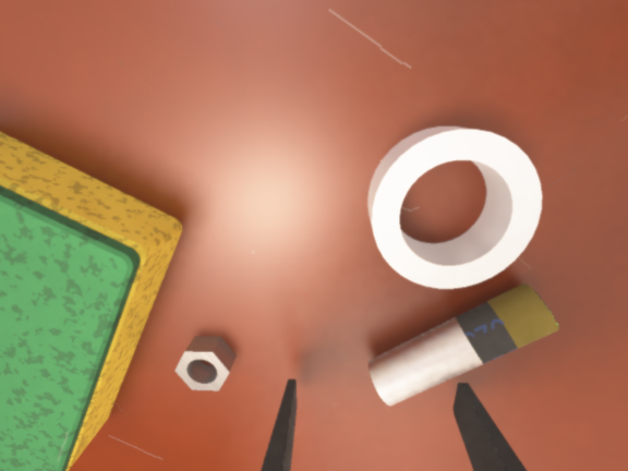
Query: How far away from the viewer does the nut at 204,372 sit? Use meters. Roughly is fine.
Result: The depth is 0.14 meters.
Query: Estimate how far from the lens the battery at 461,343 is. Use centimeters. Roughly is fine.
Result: Looks like 12 centimeters.
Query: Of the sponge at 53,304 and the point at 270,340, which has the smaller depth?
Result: Should be the sponge at 53,304.
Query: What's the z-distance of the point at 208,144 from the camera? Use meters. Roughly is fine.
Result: 0.12 meters, roughly.
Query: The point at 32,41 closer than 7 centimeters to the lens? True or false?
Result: False.
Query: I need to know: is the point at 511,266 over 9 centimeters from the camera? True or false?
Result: True.
